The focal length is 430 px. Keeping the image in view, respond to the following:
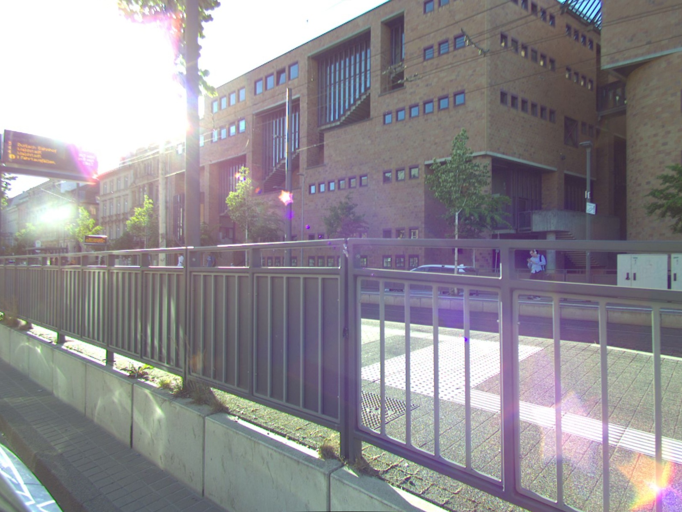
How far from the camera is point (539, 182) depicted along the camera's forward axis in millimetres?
32934

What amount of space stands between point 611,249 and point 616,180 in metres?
11.6

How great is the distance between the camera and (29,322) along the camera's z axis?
5.58 metres

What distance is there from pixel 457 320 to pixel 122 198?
226 feet

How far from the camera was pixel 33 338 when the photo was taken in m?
5.09

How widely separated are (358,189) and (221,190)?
23.1 m

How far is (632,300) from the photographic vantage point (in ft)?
38.1

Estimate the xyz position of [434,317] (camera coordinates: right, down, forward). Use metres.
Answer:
(2.41, 1.53, 10.84)

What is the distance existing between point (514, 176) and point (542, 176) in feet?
11.8

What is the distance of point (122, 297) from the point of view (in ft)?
11.6

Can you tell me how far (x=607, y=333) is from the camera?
8.30 metres

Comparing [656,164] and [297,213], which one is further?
[297,213]

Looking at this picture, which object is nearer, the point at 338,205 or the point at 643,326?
the point at 643,326

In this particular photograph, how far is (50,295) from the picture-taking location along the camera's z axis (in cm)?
499

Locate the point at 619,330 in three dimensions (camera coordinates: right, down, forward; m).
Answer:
(5.61, 1.47, 8.46)

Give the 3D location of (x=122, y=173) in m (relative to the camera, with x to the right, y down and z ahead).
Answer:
(-34.30, -12.61, 67.31)

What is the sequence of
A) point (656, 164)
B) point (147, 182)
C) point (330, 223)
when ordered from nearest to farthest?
point (656, 164), point (330, 223), point (147, 182)

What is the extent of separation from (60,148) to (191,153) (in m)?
7.48

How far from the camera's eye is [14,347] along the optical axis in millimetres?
5548

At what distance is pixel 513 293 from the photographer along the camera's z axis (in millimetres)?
14034

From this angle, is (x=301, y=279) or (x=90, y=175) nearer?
(x=90, y=175)

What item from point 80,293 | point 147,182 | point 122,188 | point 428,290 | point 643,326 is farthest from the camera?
point 122,188

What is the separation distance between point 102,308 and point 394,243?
28.8 m
